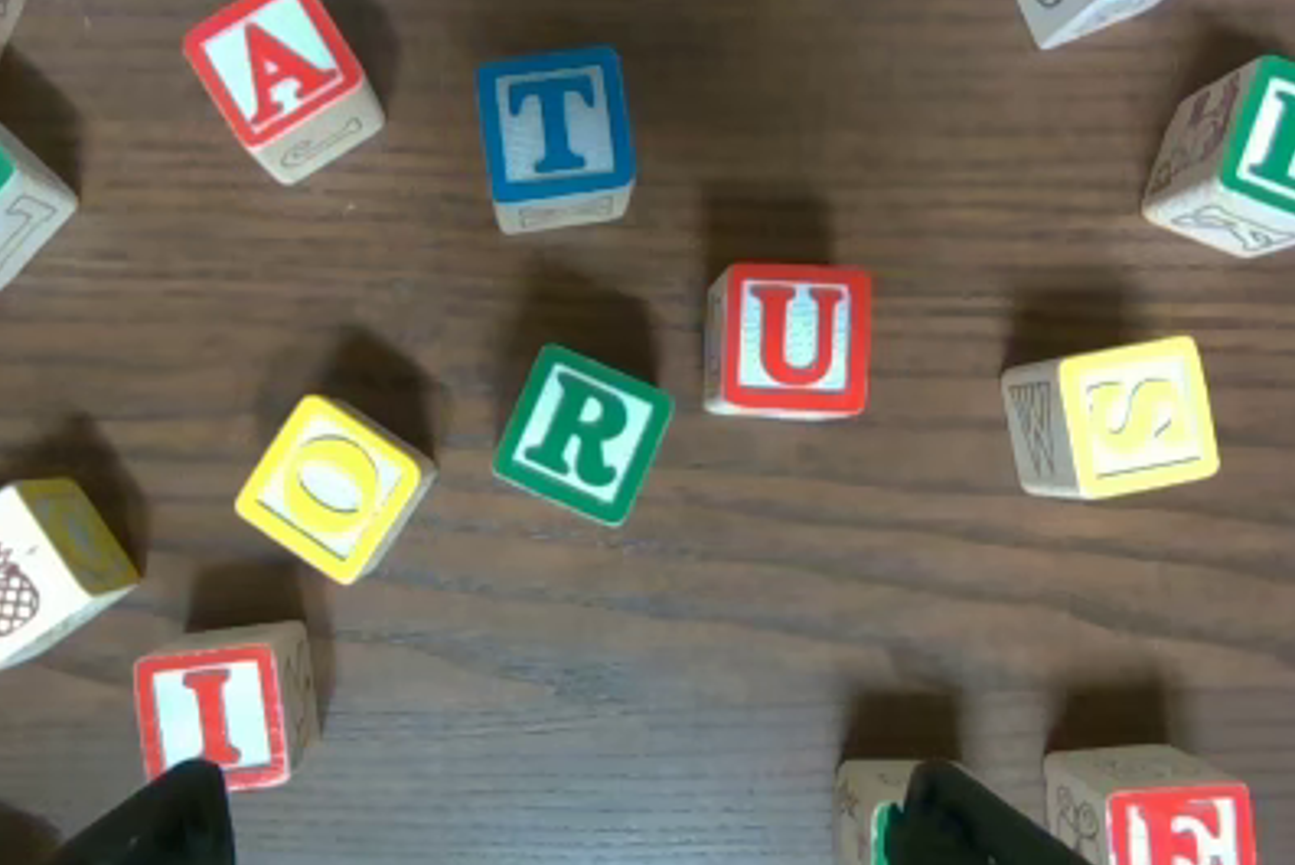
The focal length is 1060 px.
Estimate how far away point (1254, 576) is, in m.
0.248
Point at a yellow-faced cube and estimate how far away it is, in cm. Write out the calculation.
Position in the image: (337, 484)
Edges: (270, 446), (398, 531)
Apparent size = sqrt((398 - 270)**2 + (531 - 446)**2) = 154 px
Actual size ~ 3.2 cm
Depth = focal length * actual size / apparent size = 1060 * 3.2 / 154 = 22.0 cm
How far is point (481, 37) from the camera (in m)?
0.250
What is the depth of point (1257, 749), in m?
0.248
